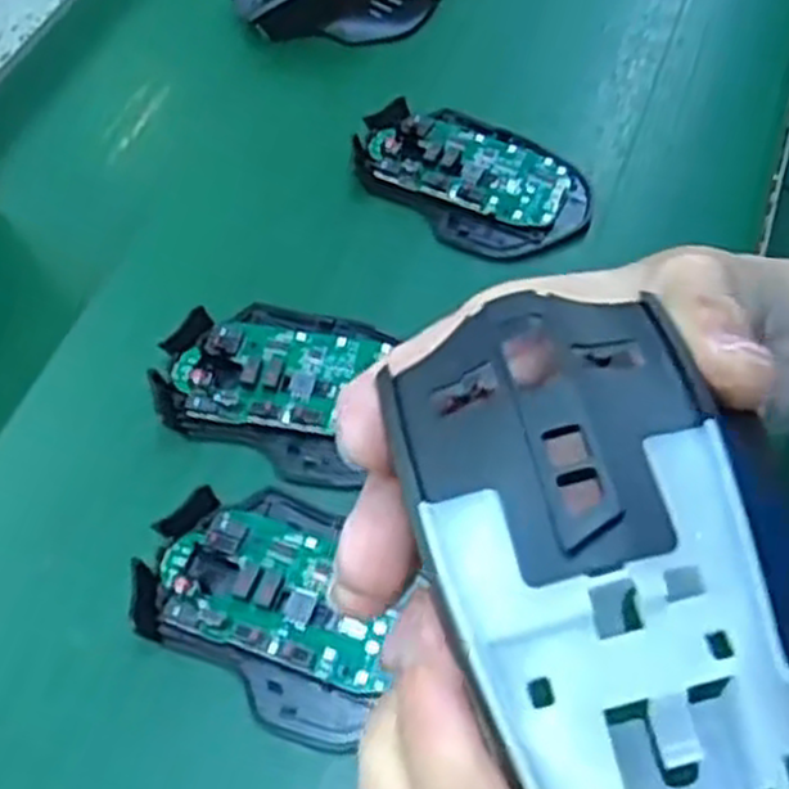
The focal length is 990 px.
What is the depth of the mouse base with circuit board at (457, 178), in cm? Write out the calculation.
Edge pixels: (353, 136), (586, 232)
Physical size ≈ 12.1 cm
Size in the image = √((586 − 353)² + (232 − 136)²) = 252 px
Depth = focal length × physical size ÷ size in the image = 990 × 12.1 ÷ 252 = 47.5 cm
